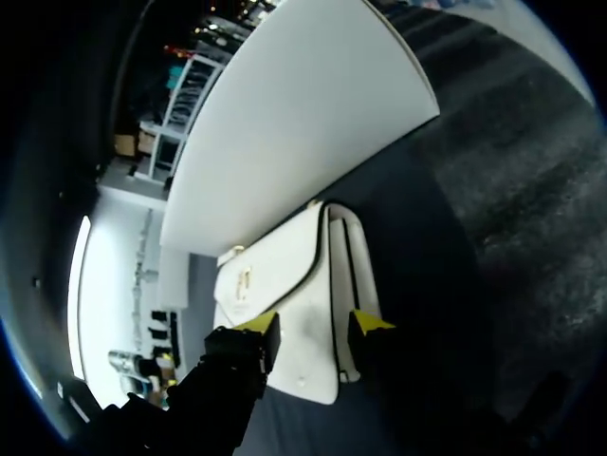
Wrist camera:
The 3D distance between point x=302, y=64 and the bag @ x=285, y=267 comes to 5.4 inches.
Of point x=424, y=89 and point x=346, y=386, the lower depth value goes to point x=424, y=89.
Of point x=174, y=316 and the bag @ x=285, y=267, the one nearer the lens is the bag @ x=285, y=267.
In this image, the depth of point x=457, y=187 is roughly 4.3 inches.
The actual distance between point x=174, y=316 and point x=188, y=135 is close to 90.9 inches.
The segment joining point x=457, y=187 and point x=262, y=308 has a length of 6.5 inches.
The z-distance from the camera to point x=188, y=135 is 83.8 inches.
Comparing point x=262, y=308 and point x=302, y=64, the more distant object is point x=262, y=308.
